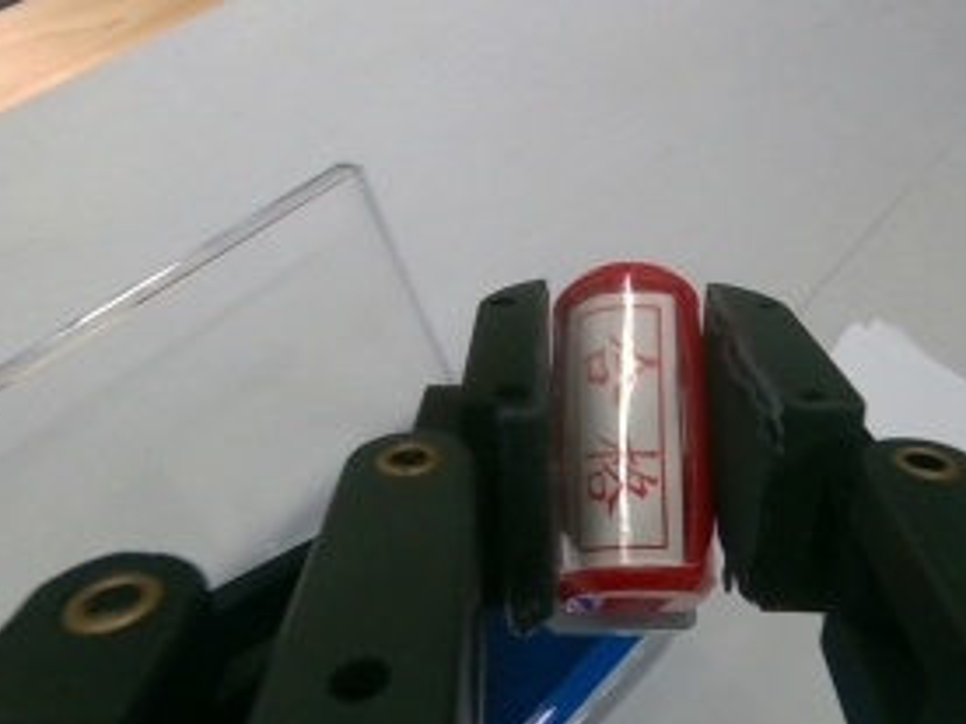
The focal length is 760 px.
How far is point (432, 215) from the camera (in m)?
0.29
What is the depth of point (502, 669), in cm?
19.6
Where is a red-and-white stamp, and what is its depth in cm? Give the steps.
Pixel: (631, 435)
Endpoints: (633, 264), (633, 624)
Size in pixels = 624 - 264 = 360 px
Actual size: about 5.1 cm
Distance from the camera = focal length * actual size / size in pixels = 760 * 5.1 / 360 = 10.8 cm
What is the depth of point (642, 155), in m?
0.32
